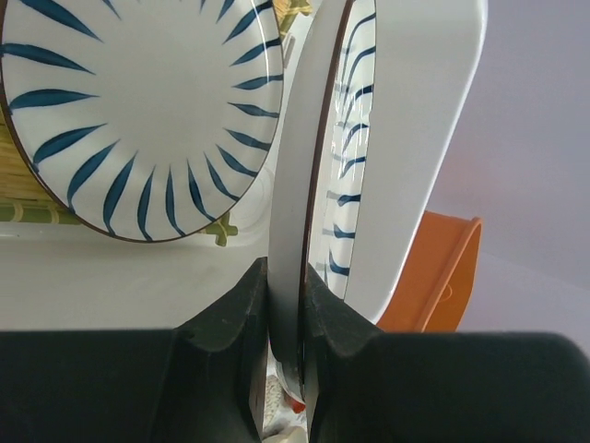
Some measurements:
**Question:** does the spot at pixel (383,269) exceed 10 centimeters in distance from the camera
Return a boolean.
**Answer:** True

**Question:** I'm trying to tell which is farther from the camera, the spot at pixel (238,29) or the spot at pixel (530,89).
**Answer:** The spot at pixel (530,89)

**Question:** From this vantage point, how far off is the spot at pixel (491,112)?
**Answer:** About 62.6 centimeters

